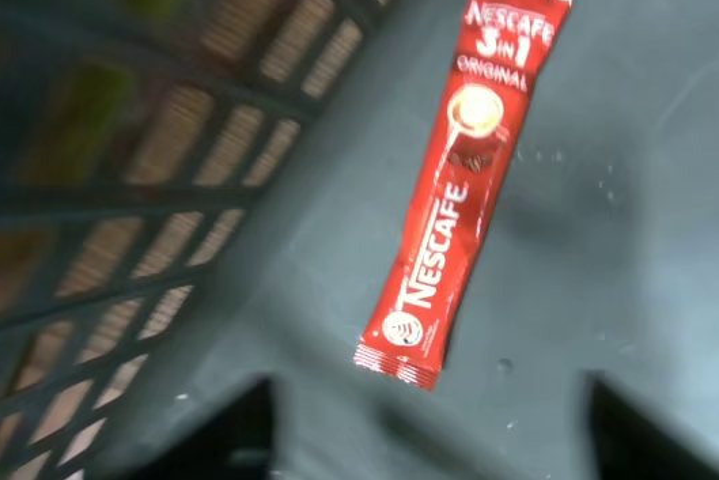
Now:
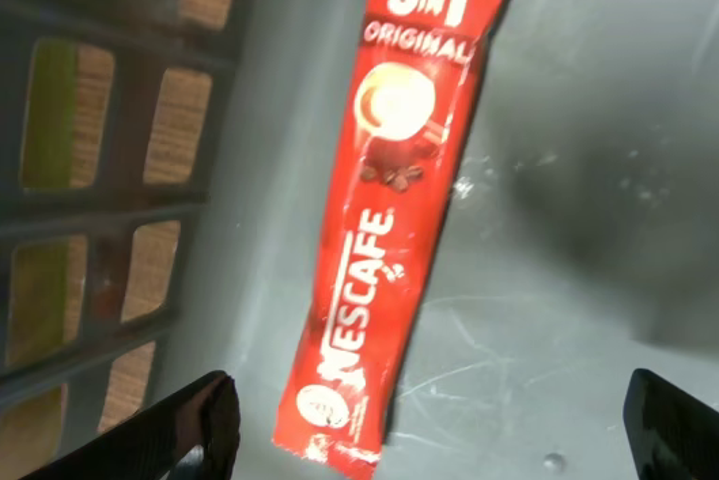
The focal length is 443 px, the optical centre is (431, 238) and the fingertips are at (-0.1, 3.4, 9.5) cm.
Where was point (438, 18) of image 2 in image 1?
[511, 58]
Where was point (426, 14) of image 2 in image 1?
[503, 55]
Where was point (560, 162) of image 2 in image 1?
[565, 161]
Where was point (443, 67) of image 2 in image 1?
[510, 90]
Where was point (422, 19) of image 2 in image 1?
[500, 58]
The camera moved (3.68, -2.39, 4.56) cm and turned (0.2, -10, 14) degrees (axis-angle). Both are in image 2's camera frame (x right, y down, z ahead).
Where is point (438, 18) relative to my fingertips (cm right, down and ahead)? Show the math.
Match in image 1: (511, 58)
Lens distortion: small
Corrected for the turn = (511, 58) rotated by (-0.2, 10, -14) degrees = (545, 29)
Parallax in x = 545 − 438 = 107 px
Pixels from centre = 545 − 431 = 114 px
Depth = (focal length × move right − pixels from centre × move ahead) / parallax = (443 × 3.68 − 114 × 4.56) / 107 = (1630.24 − 519.84) / 107 = 1110.4 / 107 = 10.4 cm
Right of the camera = (x − centre x) × depth / focal length = (438 − 431) × 10.4 / 443 = 0.2 cm
Down from the camera = (y − centre y) × depth / focal length = (18 − 238) × 10.4 / 443 = -5.2 cm
Offset = (right, down, depth) − fingertips = (0.2, -5.2, 10.4) − (-0.1, 3.4, 9.5) = (0.3, -8.6, 0.9) cm
Between the fingers? no
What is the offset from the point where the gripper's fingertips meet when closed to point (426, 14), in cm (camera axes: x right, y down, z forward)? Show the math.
Match in image 1: (503, 55)
Lens distortion: small
Corrected for the turn = (503, 55) rotated by (-0.2, 10, -14) degrees = (536, 28)
Parallax in x = 536 − 426 = 110 px
Pixels from centre = 536 − 431 = 105 px
Depth = (focal length × move right − pixels from centre × move ahead) / parallax = (443 × 3.68 − 105 × 4.56) / 110 = (1630.24 − 478.8) / 110 = 1151.44 / 110 = 10.5 cm
Right of the camera = (x − centre x) × depth / focal length = (426 − 431) × 10.5 / 443 = -0.1 cm
Down from the camera = (y − centre y) × depth / focal length = (14 − 238) × 10.5 / 443 = -5.3 cm
Offset = (right, down, depth) − fingertips = (-0.1, -5.3, 10.5) − (-0.1, 3.4, 9.5) = (0.0, -8.7, 1.0) cm
Between the fingers? no
